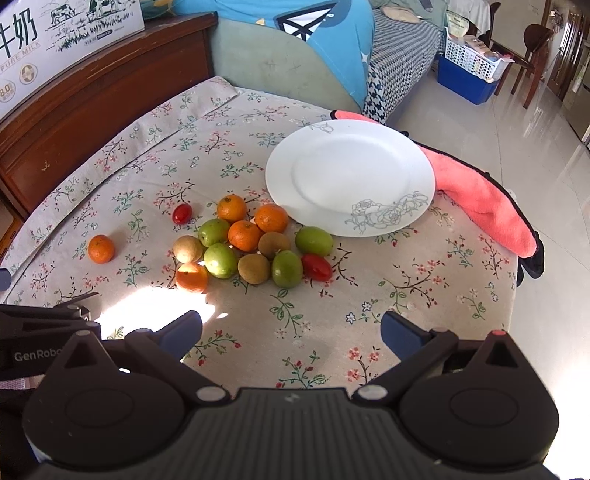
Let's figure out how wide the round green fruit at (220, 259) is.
About 30 mm

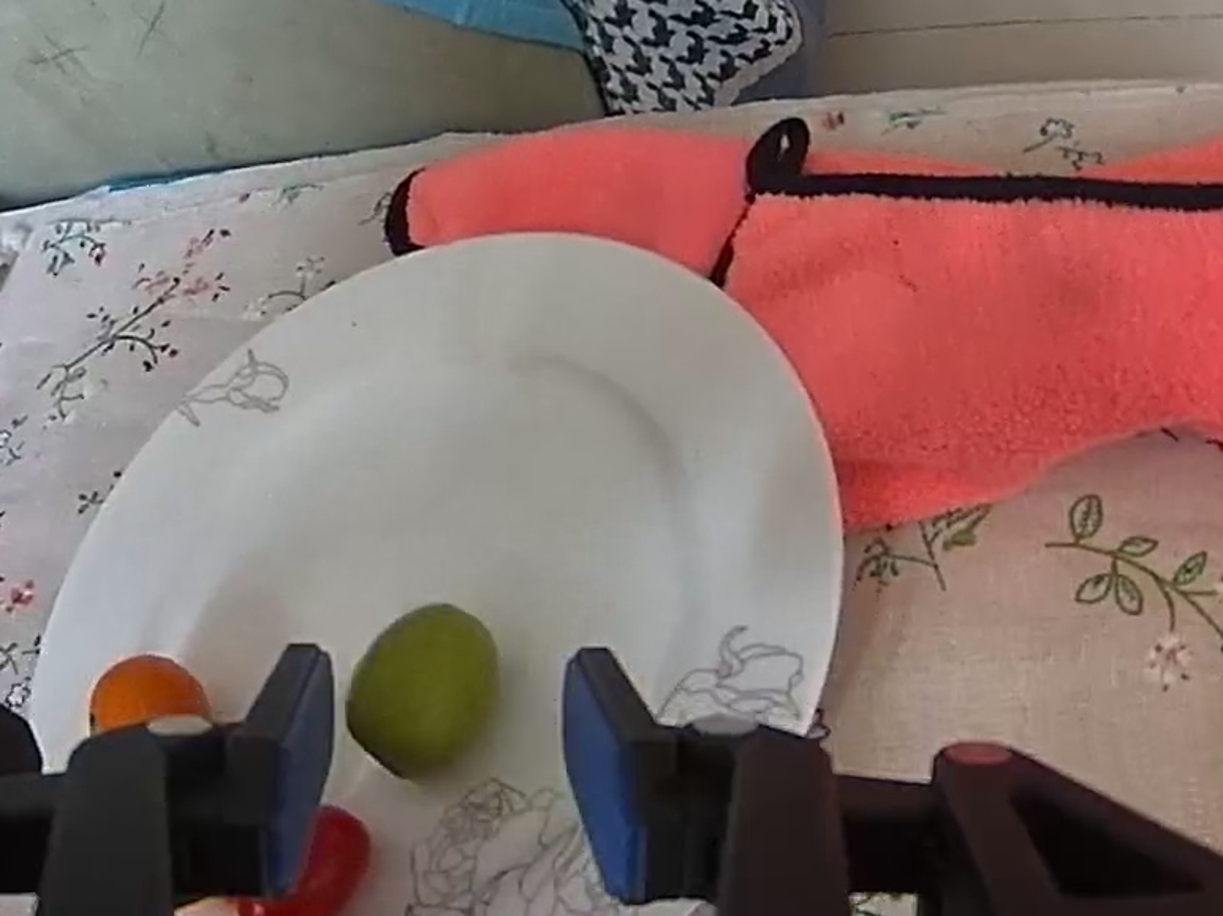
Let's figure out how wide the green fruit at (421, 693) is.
About 35 mm

